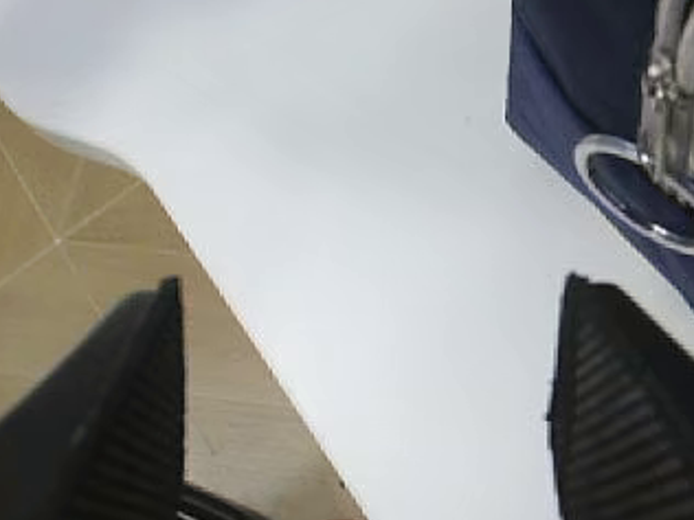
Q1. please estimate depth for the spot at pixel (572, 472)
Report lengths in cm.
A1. 11.4 centimeters

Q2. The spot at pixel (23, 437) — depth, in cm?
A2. 8.8 centimeters

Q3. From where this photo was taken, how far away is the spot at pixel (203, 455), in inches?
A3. 43.8 inches

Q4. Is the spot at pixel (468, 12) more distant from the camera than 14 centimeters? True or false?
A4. true

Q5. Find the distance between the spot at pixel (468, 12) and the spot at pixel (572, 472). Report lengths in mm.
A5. 244 millimeters

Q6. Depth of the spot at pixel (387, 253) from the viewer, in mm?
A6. 315 millimeters

